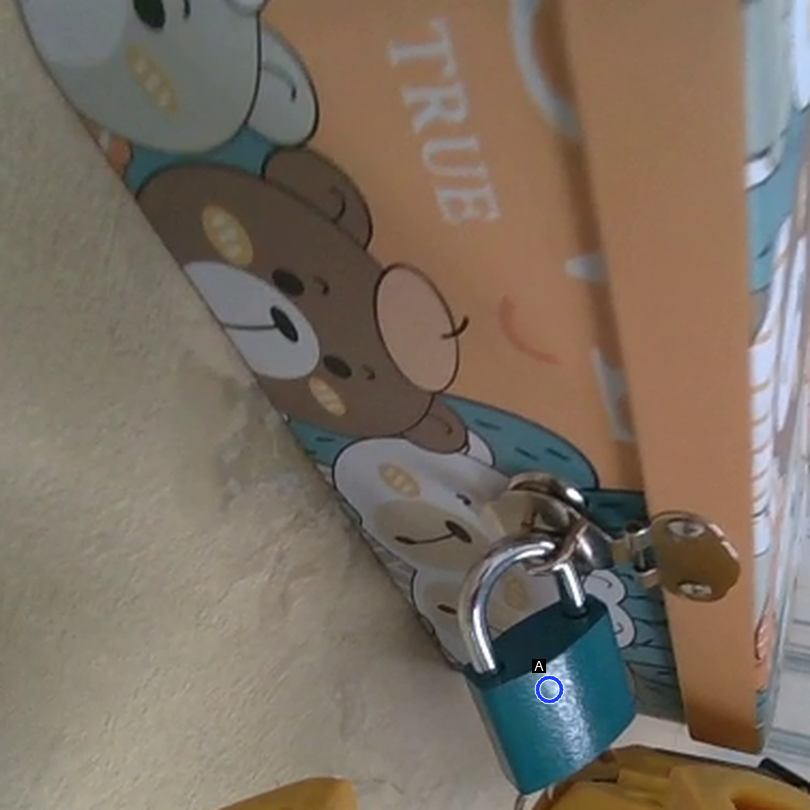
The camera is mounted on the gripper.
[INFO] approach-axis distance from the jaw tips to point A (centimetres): 3.1
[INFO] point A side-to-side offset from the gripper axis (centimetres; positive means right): +0.7
